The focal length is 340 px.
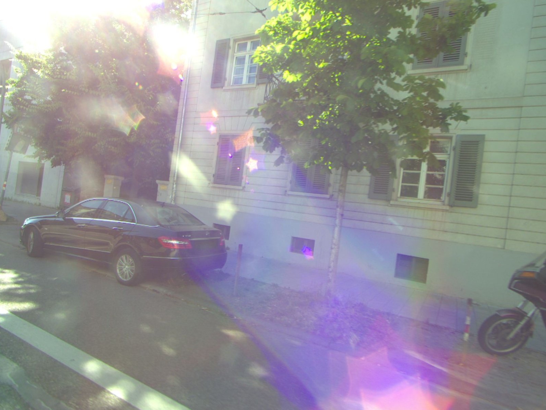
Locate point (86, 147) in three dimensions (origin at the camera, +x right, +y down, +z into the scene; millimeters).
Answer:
(-7363, -2197, 13167)

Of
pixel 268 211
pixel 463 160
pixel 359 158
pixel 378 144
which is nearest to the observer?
pixel 378 144

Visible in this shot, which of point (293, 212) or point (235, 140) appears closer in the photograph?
point (293, 212)

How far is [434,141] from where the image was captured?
426 cm

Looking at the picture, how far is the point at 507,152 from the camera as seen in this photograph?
7.84m

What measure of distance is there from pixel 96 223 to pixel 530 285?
6881mm

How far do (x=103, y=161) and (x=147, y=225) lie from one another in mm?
9729

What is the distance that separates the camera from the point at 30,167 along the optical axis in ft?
71.2

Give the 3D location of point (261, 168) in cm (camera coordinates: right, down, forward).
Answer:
(-37, -112, 1092)

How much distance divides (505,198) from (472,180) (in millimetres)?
772

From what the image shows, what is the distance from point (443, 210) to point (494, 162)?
150 centimetres

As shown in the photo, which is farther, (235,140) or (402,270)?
(235,140)

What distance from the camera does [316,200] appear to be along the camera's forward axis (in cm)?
993

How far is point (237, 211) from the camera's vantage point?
11215 millimetres

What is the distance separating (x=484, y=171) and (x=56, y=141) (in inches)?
591

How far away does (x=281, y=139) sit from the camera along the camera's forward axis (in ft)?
18.4

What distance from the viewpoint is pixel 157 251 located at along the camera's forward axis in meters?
5.56

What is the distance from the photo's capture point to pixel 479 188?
7.96 m

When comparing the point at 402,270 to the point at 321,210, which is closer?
the point at 402,270

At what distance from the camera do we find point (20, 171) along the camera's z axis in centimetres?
2206

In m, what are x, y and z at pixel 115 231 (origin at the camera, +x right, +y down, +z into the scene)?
(-2.82, 0.45, 5.97)

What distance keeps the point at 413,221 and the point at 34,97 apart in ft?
49.7

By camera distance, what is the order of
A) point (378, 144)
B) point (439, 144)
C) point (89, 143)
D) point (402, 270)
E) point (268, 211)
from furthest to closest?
point (89, 143)
point (268, 211)
point (402, 270)
point (378, 144)
point (439, 144)
